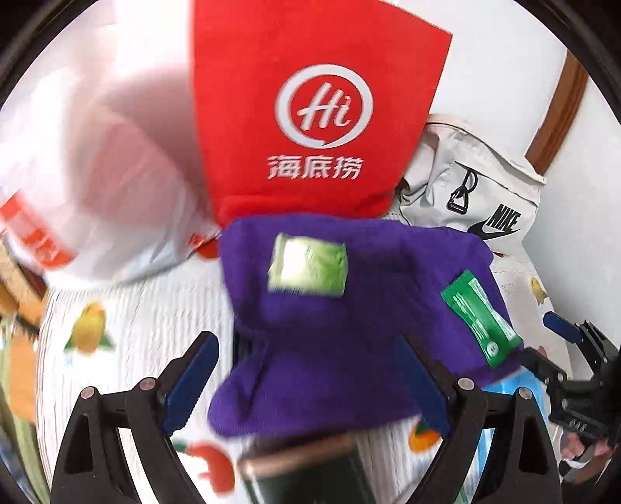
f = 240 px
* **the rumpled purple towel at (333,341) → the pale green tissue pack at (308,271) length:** 0.072 m
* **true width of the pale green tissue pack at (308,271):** 0.078 m
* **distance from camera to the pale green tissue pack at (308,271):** 0.226 m
